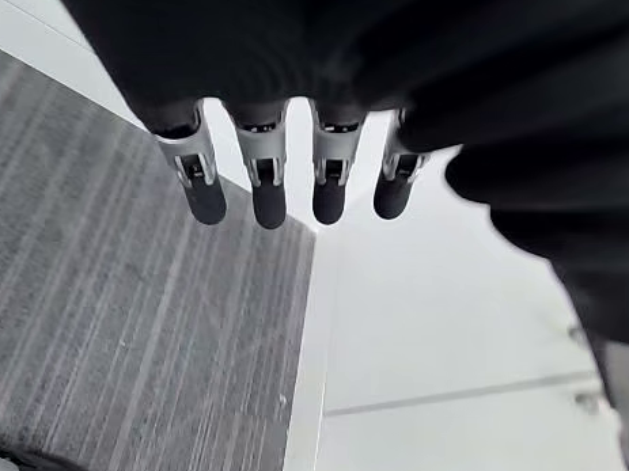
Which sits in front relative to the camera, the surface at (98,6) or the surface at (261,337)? surface at (98,6)
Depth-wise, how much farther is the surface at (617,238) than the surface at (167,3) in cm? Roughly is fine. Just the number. 2
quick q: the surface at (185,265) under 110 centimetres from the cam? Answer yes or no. Yes
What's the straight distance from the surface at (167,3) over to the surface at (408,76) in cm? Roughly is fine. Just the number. 4
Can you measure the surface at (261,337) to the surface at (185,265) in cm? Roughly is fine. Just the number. 19
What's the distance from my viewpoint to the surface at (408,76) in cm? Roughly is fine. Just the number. 7
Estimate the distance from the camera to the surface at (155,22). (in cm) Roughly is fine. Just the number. 7
